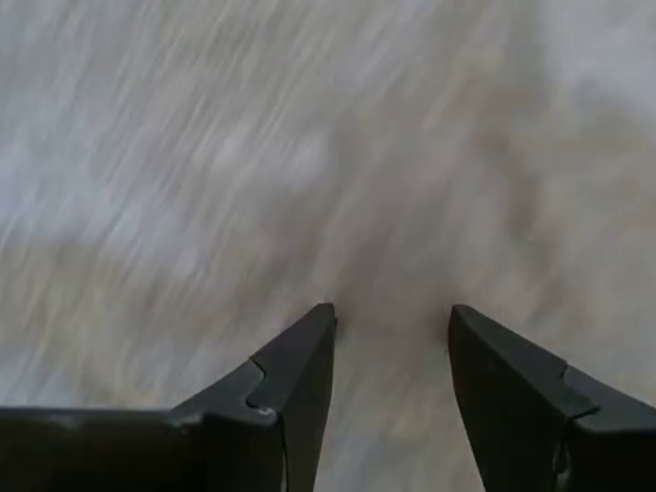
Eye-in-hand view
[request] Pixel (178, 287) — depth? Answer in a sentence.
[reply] The z-distance from the camera to pixel (178, 287) is 11.5 centimetres.
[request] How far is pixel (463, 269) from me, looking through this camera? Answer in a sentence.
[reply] In this image, the depth of pixel (463, 269) is roughly 11.8 centimetres.
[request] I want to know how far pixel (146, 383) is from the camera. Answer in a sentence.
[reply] Pixel (146, 383) appears at a camera distance of 11.3 centimetres.
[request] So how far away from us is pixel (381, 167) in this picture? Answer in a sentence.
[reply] Measured from the camera, pixel (381, 167) is 11.8 centimetres away.
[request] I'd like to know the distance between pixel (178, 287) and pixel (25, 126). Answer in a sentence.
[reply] Pixel (178, 287) and pixel (25, 126) are 5.7 centimetres apart.
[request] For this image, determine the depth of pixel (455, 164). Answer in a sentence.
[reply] Pixel (455, 164) is at a depth of 11.8 centimetres.
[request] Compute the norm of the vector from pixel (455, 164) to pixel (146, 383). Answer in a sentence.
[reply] Taking depth into account, pixel (455, 164) and pixel (146, 383) are 9.8 centimetres apart.
